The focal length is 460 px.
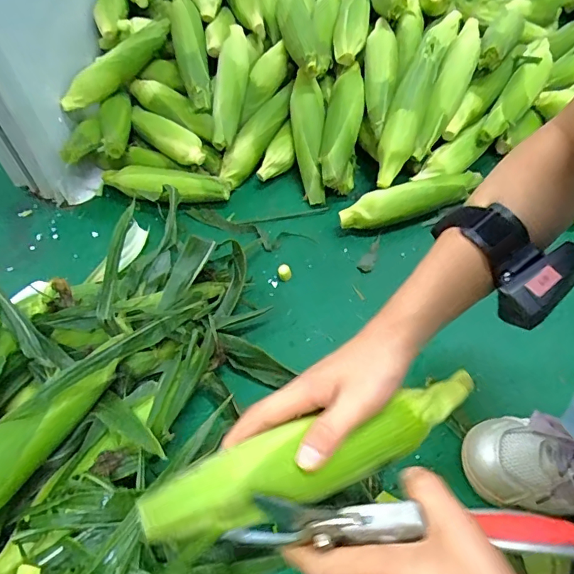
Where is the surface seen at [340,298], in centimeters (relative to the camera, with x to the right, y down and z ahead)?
(7.6, 1.7, 65.2)

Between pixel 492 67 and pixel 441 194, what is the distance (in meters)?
0.231

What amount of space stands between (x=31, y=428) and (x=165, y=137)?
0.538 metres

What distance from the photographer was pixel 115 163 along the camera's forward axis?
0.787 metres

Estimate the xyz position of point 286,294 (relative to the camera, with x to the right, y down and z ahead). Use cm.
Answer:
(-0.1, 1.1, 65.3)

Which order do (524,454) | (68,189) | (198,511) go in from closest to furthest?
(198,511) → (524,454) → (68,189)

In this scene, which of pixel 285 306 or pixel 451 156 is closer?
pixel 285 306

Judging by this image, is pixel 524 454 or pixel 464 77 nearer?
pixel 524 454

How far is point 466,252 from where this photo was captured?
0.337 meters

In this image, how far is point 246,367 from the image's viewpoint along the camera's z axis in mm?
575

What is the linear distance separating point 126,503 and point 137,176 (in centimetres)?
54.2

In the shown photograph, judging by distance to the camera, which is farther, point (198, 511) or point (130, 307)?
point (130, 307)

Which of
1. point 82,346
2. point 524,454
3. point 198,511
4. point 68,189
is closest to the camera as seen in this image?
point 198,511

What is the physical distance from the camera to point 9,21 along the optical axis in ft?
2.431

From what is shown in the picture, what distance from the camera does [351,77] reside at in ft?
2.553

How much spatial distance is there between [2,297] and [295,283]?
366 millimetres

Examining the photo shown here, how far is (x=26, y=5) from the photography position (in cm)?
68.9

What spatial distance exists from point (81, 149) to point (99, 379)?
437 mm

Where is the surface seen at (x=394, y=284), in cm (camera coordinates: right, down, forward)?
(15.6, -0.3, 66.2)

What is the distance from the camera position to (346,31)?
79.1cm

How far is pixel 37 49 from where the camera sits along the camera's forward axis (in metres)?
0.872

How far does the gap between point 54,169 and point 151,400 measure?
1.638ft

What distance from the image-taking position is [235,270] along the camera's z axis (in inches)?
23.76
